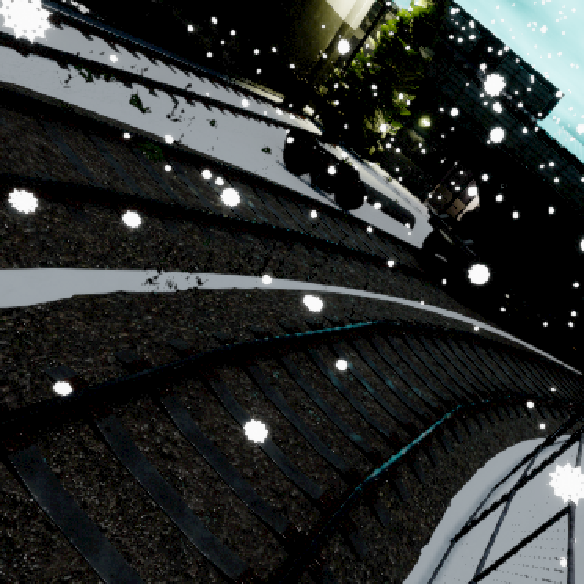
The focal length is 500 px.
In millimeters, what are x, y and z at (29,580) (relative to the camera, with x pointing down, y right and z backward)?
(1692, -1510, -3032)

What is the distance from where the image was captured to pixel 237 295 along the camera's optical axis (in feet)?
24.6

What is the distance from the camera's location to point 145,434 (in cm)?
438

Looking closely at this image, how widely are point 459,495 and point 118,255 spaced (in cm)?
552

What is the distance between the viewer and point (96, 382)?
454 centimetres

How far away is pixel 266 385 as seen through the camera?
19.3 ft

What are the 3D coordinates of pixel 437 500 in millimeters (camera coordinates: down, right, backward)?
(2737, 1910, -6185)

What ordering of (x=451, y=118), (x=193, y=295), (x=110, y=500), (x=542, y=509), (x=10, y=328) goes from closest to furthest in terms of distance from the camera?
1. (x=110, y=500)
2. (x=10, y=328)
3. (x=193, y=295)
4. (x=542, y=509)
5. (x=451, y=118)

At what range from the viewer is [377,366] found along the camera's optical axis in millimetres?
8214

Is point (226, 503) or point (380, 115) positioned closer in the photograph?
point (226, 503)

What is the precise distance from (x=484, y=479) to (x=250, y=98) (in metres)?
18.3

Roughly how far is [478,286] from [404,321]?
261 inches

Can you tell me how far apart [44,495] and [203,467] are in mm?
1289

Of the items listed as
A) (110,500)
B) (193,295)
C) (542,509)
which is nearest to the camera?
(110,500)

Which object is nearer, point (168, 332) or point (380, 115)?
point (168, 332)

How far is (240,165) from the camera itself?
1322 cm

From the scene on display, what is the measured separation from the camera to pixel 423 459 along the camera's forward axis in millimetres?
6652

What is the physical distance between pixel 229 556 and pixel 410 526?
2.56 metres

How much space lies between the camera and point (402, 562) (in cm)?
492

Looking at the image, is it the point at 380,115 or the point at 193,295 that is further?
the point at 380,115

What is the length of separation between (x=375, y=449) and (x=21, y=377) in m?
3.79

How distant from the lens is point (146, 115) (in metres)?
11.8

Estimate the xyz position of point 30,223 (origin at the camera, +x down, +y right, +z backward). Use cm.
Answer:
(-70, -275, -593)
